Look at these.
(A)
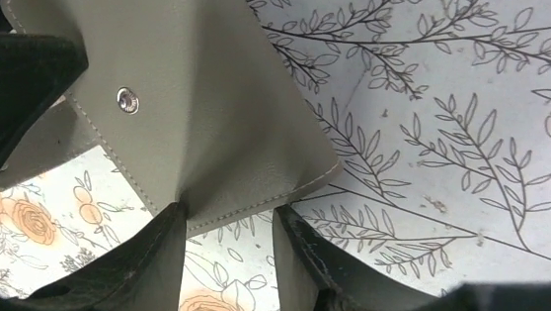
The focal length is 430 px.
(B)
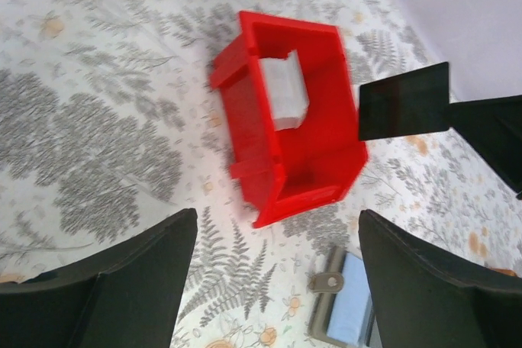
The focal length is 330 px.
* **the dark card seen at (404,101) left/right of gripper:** right
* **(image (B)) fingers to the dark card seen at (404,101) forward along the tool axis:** 13.7 centimeters
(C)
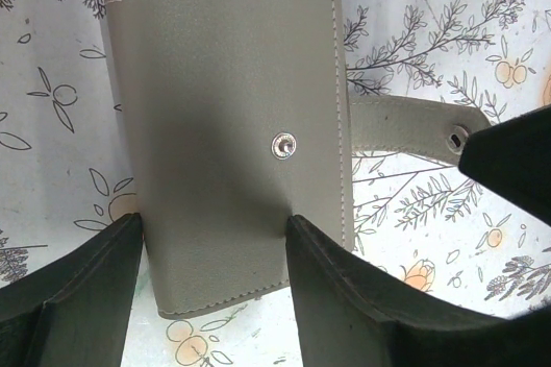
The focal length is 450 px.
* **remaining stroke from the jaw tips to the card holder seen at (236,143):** 1.3 centimeters
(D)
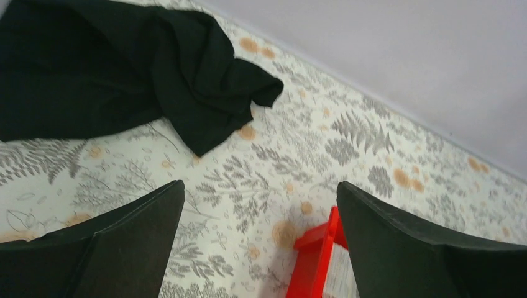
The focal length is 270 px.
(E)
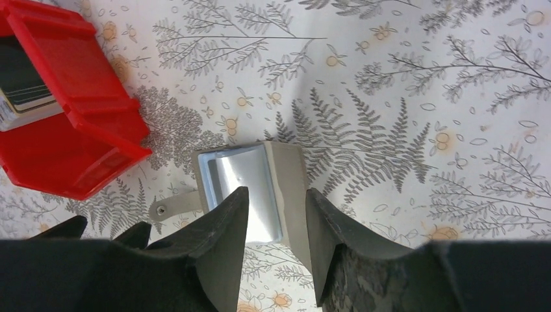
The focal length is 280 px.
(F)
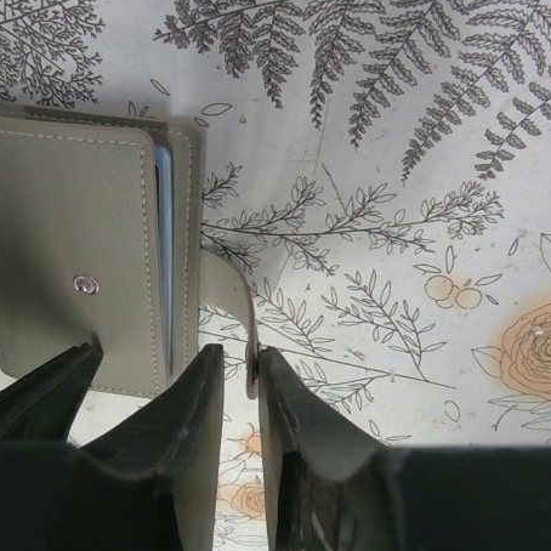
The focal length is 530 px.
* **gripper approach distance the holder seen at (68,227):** 3.9 centimeters
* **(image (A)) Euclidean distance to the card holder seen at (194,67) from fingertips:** 5.3 centimeters
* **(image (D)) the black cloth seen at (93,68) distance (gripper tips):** 26.7 centimeters
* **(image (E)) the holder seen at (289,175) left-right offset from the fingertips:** 1.1 centimeters to the right
